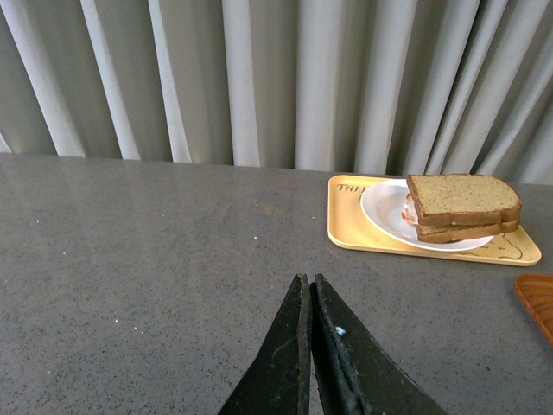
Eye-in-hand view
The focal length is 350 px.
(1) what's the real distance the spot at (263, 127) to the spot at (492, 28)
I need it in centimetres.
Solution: 41 centimetres
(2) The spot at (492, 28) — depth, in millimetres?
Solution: 528 millimetres
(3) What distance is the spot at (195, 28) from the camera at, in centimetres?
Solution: 60 centimetres
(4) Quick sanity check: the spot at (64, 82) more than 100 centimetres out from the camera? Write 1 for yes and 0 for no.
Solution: 0
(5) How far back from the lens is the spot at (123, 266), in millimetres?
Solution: 470 millimetres
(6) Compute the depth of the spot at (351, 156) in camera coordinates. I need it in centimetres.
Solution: 74 centimetres
